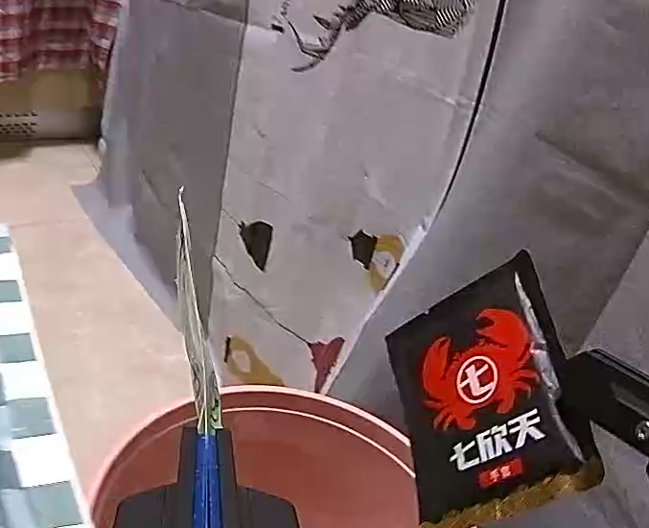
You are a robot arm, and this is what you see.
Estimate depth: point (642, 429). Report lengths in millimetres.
143 mm

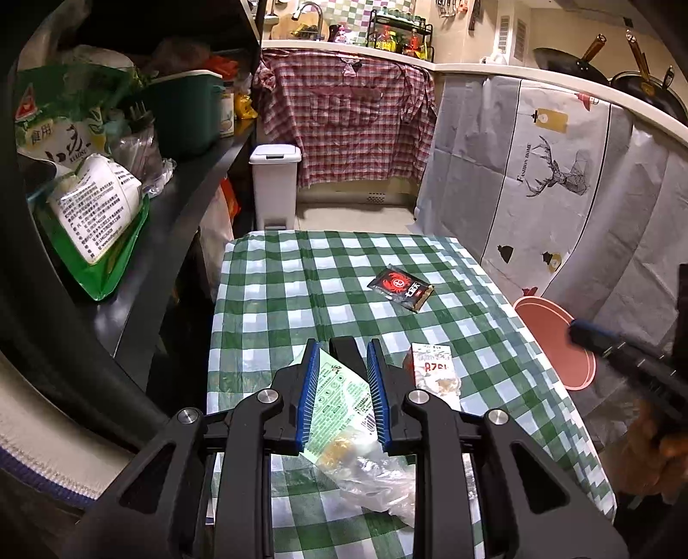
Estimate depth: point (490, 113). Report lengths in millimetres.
675 mm

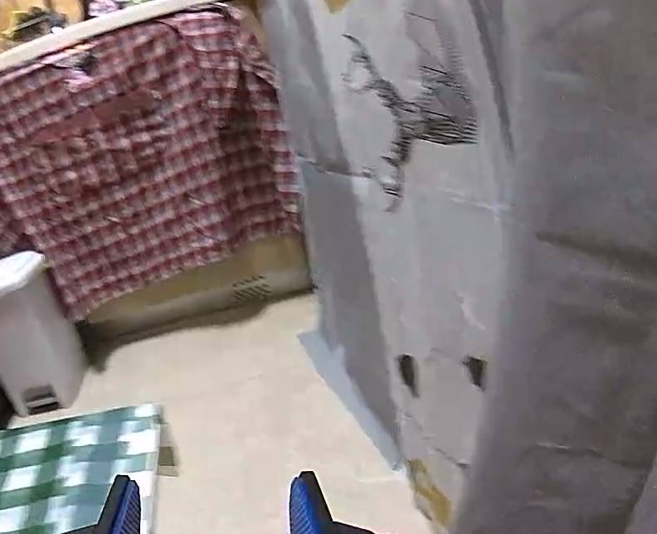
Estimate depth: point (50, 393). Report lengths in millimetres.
1024 mm

